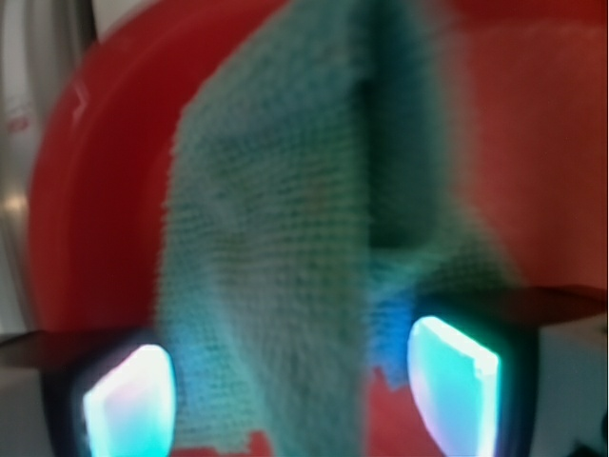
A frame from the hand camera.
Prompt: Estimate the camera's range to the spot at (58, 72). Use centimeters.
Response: Approx. 8 cm

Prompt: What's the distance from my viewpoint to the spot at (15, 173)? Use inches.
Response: Approx. 3 in

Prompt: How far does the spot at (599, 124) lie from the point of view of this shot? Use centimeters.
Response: Approx. 7 cm

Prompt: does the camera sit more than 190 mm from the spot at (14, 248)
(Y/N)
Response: N

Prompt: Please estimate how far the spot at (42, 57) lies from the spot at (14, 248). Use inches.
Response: Approx. 2 in

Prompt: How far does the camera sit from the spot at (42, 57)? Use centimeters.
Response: Approx. 8 cm

